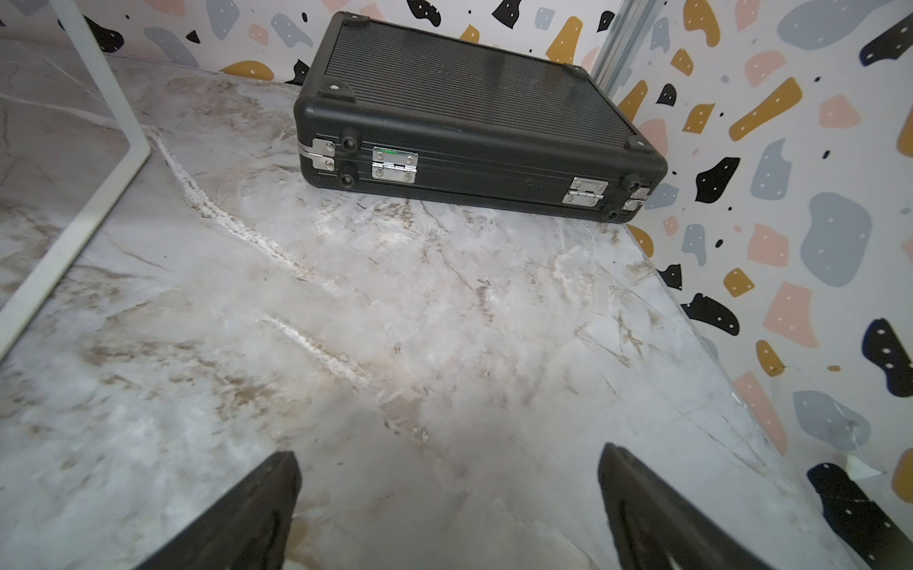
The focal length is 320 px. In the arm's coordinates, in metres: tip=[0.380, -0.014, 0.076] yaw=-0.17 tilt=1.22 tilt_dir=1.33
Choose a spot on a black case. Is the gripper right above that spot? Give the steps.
Black case: at (469, 93)
Where the gripper would land: (424, 507)
Offset right in the picture ≈ 0.010 m
Offset up in the picture ≈ 0.267 m
Picture right, in the arm's axes = (cos(yaw), sin(yaw)) = (cos(-0.17), sin(-0.17)) = (0.986, -0.169)
Picture up, in the arm's axes = (-sin(yaw), cos(yaw)) = (0.169, 0.986)
Move = offset right × picture right + offset up × picture up = 0.010 × (0.986, -0.169) + 0.267 × (0.169, 0.986) = (0.055, 0.262) m
Goal = tip + move = (0.380, -0.014) + (0.055, 0.262) = (0.435, 0.248) m
Distance to move = √(0.055² + 0.262²) = 0.268 m
Lined up (within 0.02 m)? 0.268 ≥ 0.02, so no
